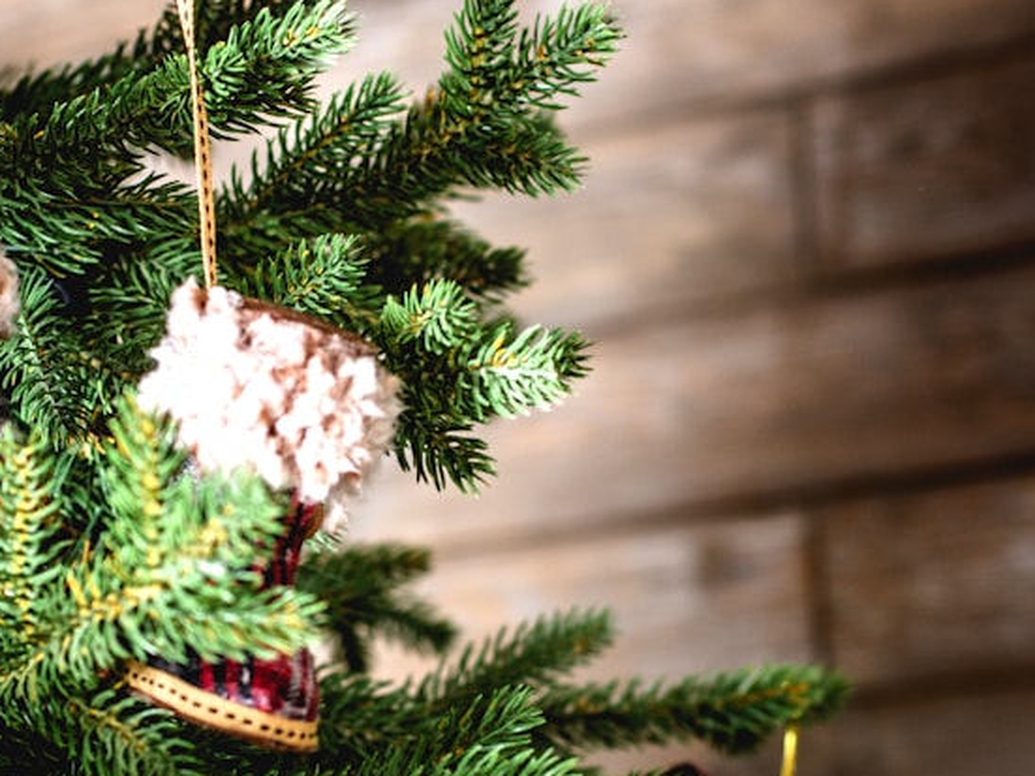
How much length does the plaid boot ornament located at x=295, y=448 have? Answer in millimeters.
87
What's the distance to the plaid boot ornament located at x=295, y=448 from the camera position? Answer in millimeters.
451
What depth would a depth sensor at the camera report for the gold hanging string located at x=198, y=108? Answer in millimeters.
475
